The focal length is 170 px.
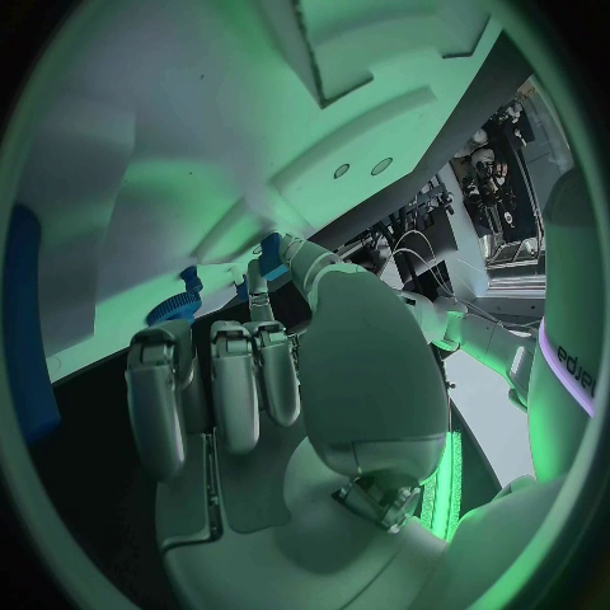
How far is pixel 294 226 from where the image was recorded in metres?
0.159

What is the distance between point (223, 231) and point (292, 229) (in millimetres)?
80

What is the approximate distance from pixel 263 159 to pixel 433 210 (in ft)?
4.998

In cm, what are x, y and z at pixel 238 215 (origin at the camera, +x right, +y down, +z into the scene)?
(-3.6, -4.2, 9.0)

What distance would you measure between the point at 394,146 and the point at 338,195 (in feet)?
0.187

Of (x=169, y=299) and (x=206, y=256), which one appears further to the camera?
(x=169, y=299)

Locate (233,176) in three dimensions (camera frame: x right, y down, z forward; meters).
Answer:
(-0.032, -0.049, 0.069)

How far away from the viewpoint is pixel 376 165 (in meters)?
0.112

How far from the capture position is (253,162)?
0.068 metres

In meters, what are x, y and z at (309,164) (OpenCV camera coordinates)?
(0.005, -0.062, 0.082)

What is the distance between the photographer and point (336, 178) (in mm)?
106

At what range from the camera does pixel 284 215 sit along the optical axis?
0.425 ft

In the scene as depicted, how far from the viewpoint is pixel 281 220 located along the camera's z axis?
13.1 centimetres

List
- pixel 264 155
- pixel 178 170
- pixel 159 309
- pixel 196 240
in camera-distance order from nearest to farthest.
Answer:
1. pixel 178 170
2. pixel 264 155
3. pixel 196 240
4. pixel 159 309

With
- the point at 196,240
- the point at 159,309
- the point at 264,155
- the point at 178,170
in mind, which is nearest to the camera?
the point at 178,170

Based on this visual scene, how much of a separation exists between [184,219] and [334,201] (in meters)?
0.123

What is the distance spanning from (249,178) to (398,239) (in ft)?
2.434

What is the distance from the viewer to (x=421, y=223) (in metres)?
1.093

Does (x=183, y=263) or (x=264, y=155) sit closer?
(x=264, y=155)

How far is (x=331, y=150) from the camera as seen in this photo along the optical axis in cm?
7.8

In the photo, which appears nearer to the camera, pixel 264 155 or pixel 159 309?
pixel 264 155

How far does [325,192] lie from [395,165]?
0.085 m

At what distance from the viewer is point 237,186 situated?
0.076 metres
